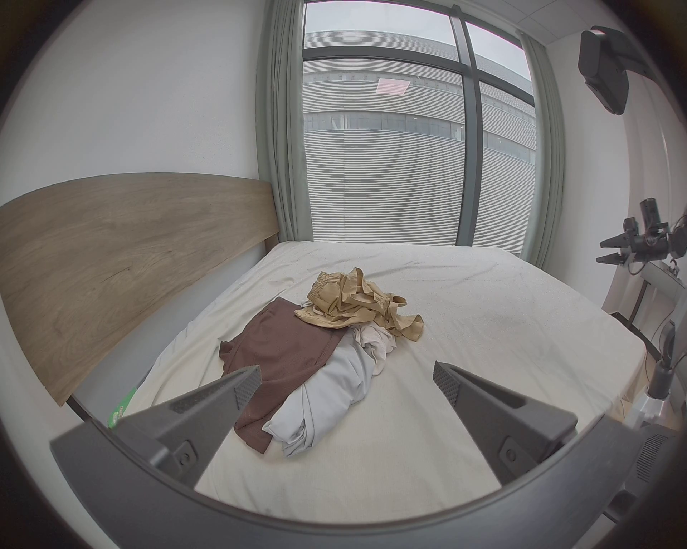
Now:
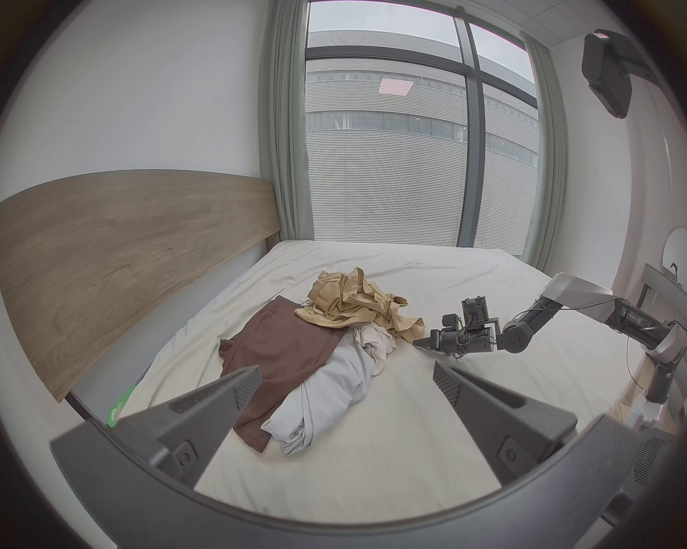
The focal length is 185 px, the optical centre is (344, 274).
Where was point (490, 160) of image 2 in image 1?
[488, 159]
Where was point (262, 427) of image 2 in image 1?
[263, 428]
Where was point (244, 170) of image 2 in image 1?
[242, 172]
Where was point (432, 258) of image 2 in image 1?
[431, 257]
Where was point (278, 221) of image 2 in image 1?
[277, 222]
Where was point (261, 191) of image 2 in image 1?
[260, 192]
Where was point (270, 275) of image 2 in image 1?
[270, 276]
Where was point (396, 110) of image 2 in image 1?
[394, 110]
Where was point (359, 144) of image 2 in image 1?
[357, 145]
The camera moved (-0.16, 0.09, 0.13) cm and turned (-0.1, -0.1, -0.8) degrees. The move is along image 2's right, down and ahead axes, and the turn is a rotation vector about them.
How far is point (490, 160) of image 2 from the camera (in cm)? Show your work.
Same point in image 1: (488, 159)
Lens distortion: too large to triangulate
Depth: about 114.8 cm
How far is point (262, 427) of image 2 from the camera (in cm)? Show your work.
Same point in image 1: (263, 428)
Lens distortion: too large to triangulate
Depth: about 21.7 cm
